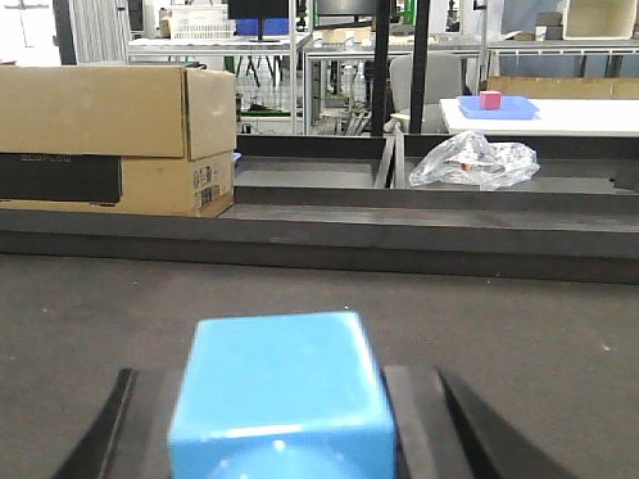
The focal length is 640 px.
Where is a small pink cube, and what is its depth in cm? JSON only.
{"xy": [489, 99], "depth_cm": 202.9}
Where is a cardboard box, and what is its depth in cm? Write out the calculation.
Pixel: (130, 140)
Endpoints: (68, 67), (68, 209)
Span in the image = 209 - 67 = 142 px
Real span: about 21.3 cm
Depth = focal length * real span / span in the image = 640 * 21.3 / 142 = 96.0 cm
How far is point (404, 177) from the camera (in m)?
1.438
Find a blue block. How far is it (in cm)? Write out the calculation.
Pixel: (284, 433)
Endpoints: (170, 441), (394, 441)
Span in the image = 394 - 170 = 224 px
Real span: about 2.9 cm
Depth = focal length * real span / span in the image = 640 * 2.9 / 224 = 8.3 cm
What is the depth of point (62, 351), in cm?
74.2
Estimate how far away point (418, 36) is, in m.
1.751
